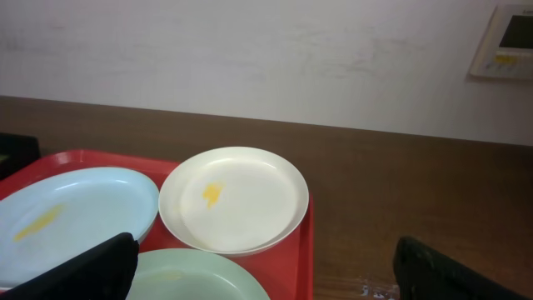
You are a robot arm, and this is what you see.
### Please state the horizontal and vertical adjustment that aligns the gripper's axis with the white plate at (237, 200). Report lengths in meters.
0.036 m left, 0.138 m down

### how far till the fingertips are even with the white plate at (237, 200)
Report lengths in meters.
0.223 m

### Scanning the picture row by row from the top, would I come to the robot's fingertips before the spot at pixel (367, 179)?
no

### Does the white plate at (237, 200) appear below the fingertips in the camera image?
no

